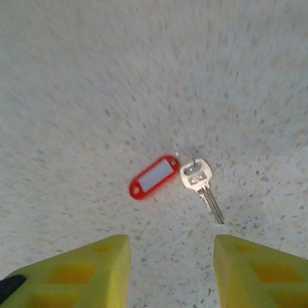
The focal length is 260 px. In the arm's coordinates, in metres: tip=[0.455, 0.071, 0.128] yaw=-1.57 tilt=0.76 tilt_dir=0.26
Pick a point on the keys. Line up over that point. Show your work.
Keys: at (199, 183)
Where the gripper would land: (206, 233)
Error right in the picture ≈ -0.004 m
Error up in the picture ≈ 0.038 m
Picture right, in the arm's axes = (cos(yaw), sin(yaw)) = (cos(-1.57), sin(-1.57)) = (0.001, -1.000)
Picture up, in the arm's axes = (-sin(yaw), cos(yaw)) = (1.000, 0.001)
Move = error right × picture right + error up × picture up = -0.004 × (0.001, -1.000) + 0.038 × (1.000, 0.001) = (0.038, 0.004) m
New position = tip + move = (0.455, 0.071) + (0.038, 0.004) = (0.493, 0.075) m
Length of the move = √(0.038² + 0.004²) = 0.038 m
Lined up already (within 0.02 m)? 0.038 ≥ 0.02, so no
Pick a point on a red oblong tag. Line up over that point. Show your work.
Red oblong tag: at (153, 177)
Where the gripper would land: (206, 233)
Error right in the picture ≈ -0.042 m
Error up in the picture ≈ 0.045 m
Picture right, in the arm's axes = (cos(yaw), sin(yaw)) = (cos(-1.57), sin(-1.57)) = (0.001, -1.000)
Picture up, in the arm's axes = (-sin(yaw), cos(yaw)) = (1.000, 0.001)
Move = error right × picture right + error up × picture up = -0.042 × (0.001, -1.000) + 0.045 × (1.000, 0.001) = (0.045, 0.042) m
New position = tip + move = (0.455, 0.071) + (0.045, 0.042) = (0.500, 0.113) m
Length of the move = √(0.045² + 0.042²) = 0.062 m
Lined up already (within 0.02 m)? 0.062 ≥ 0.02, so no
